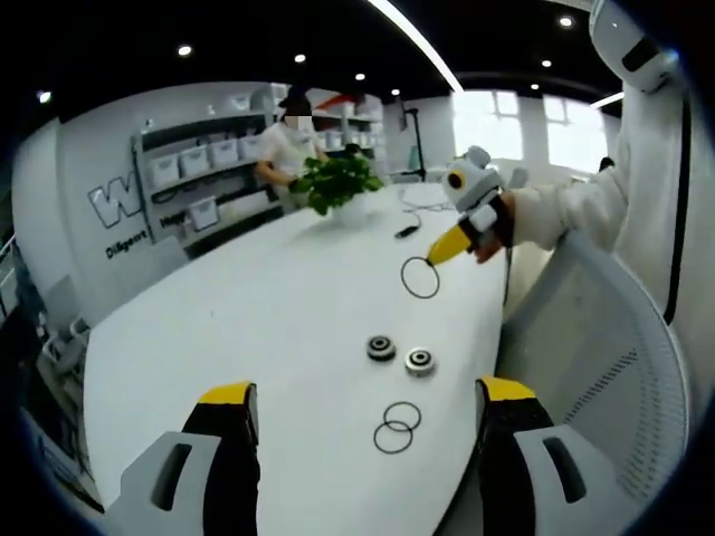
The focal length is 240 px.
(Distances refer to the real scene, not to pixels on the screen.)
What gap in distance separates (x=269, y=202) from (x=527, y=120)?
5348mm

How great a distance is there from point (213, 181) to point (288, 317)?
8.673 feet

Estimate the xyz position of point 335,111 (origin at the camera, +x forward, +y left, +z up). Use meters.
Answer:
(3.089, 0.437, 2.572)

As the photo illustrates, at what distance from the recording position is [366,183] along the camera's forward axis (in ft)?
2.76

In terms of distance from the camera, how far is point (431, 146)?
4776 millimetres

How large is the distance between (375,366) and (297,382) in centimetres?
11.5

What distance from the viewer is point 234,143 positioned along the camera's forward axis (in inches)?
71.29

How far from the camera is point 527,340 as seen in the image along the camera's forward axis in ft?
0.93

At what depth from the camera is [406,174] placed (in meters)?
2.10

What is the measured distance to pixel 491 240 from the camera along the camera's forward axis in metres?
0.28

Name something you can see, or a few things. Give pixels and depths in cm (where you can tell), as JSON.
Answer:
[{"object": "potted plant", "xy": [335, 185], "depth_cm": 84.2}, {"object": "loose rings", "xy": [394, 427]}]

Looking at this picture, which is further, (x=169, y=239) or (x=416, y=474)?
(x=169, y=239)

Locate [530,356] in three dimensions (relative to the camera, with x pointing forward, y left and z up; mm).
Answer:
(257, -231, -114)

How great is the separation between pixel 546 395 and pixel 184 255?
141.3 centimetres

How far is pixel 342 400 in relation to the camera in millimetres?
276

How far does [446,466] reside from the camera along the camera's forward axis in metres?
0.18

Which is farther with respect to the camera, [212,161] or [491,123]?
[491,123]
